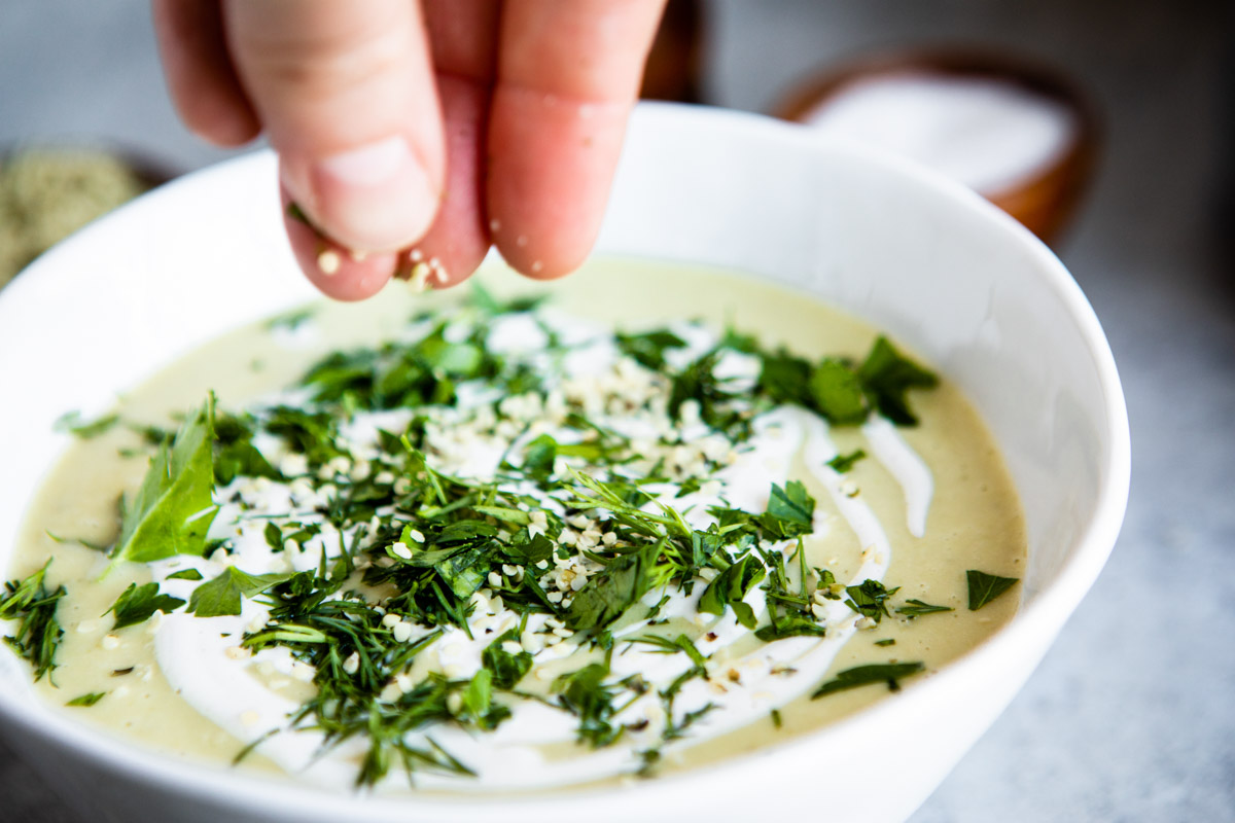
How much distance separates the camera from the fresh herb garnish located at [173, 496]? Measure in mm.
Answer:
201
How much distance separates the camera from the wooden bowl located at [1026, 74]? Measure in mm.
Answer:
351
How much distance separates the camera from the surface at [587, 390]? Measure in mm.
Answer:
228
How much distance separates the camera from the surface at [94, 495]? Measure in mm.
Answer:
221
